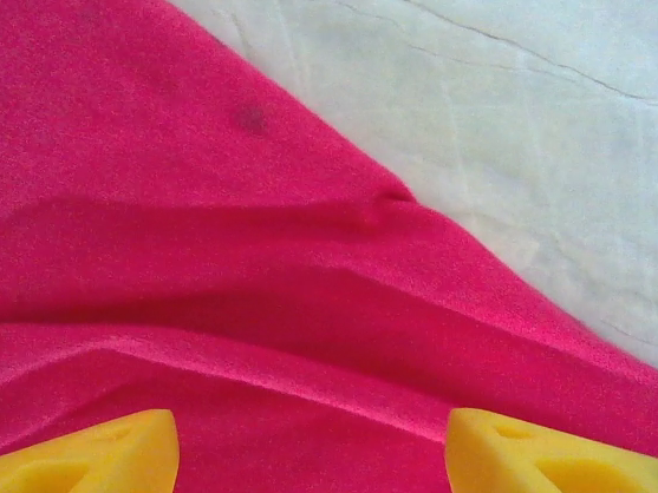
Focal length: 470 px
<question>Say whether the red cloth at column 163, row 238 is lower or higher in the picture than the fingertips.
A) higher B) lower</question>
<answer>A)</answer>
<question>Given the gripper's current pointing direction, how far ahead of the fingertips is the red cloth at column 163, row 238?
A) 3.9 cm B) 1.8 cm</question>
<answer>A)</answer>
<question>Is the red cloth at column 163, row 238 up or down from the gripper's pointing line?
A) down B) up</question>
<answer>B)</answer>
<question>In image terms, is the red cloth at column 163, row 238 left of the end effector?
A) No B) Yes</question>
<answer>B)</answer>
